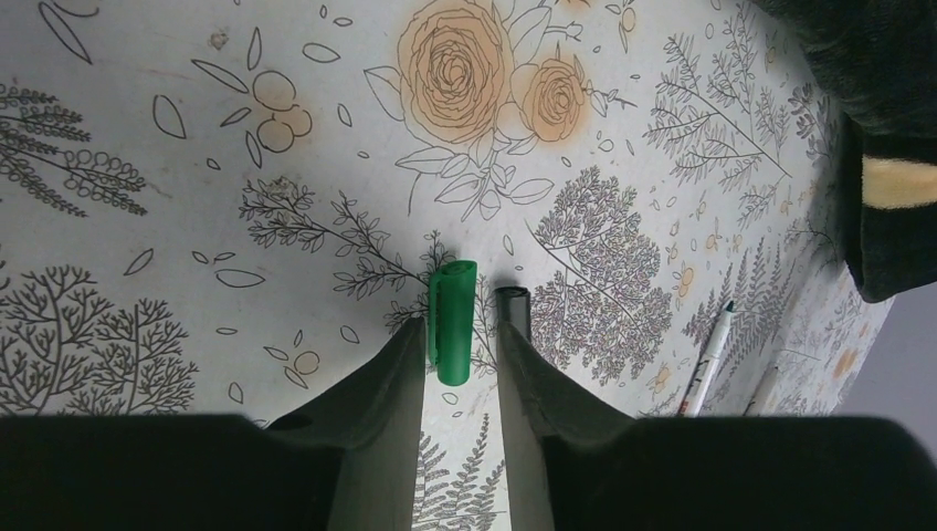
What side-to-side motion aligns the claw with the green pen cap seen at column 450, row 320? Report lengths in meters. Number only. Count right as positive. -0.004
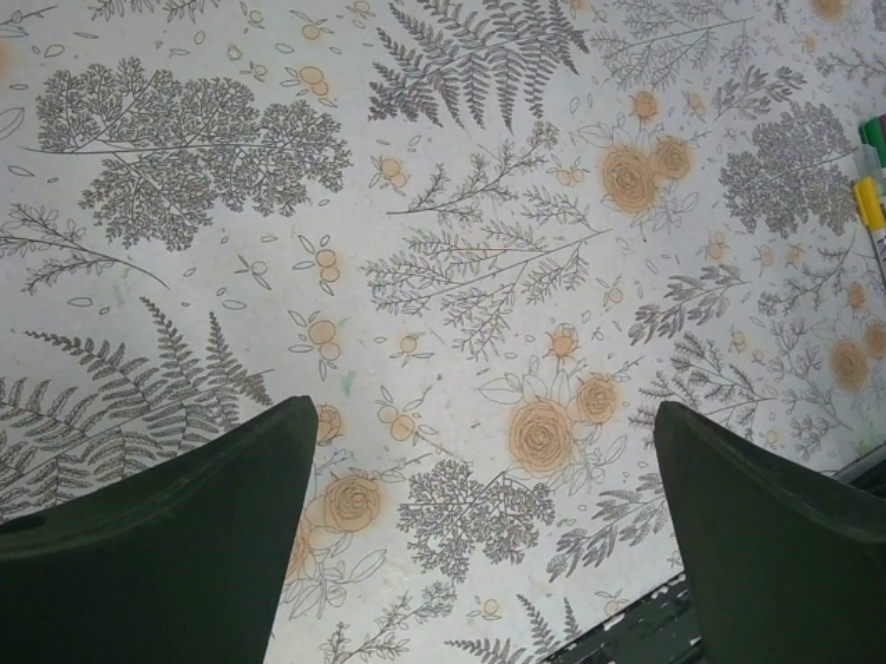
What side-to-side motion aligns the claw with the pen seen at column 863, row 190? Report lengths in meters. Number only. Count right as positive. 0.288
